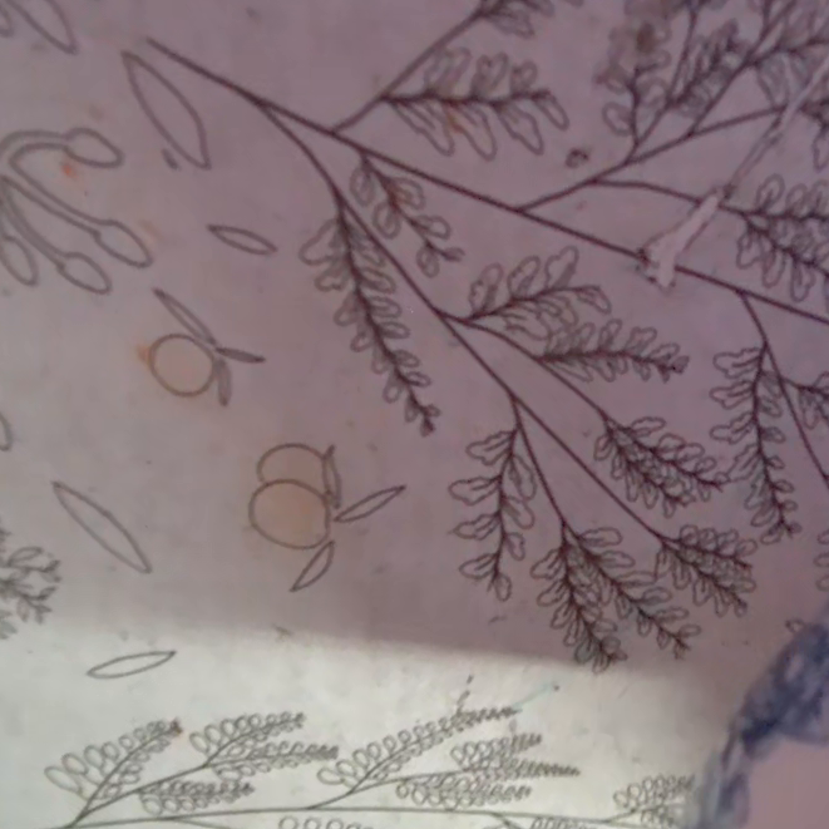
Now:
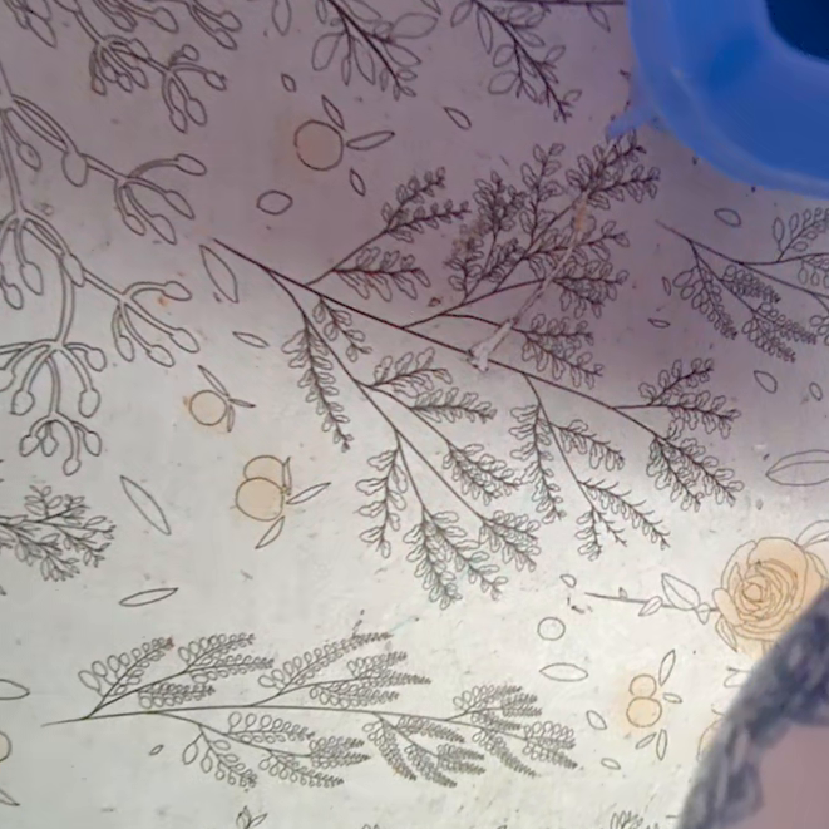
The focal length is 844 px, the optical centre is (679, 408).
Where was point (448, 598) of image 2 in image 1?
[605, 658]
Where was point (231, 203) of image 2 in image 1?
out of view
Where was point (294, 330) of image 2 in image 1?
[319, 220]
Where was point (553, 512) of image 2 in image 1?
[780, 525]
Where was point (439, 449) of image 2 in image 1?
[589, 427]
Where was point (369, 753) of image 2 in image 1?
out of view
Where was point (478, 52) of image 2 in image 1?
out of view
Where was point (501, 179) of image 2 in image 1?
out of view
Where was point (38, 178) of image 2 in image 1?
out of view
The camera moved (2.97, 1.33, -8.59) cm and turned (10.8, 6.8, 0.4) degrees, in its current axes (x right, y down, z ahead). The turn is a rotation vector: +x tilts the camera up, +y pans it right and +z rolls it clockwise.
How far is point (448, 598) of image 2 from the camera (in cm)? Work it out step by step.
Same point in image 1: (605, 658)
Lens distortion: small, but non-square pixels can throw off triangulation
Estimated depth ≈ 19.3 cm
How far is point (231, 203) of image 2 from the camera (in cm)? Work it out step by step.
Same point in image 1: out of view, so can't triangulate
Estimated depth ≈ 16.7 cm
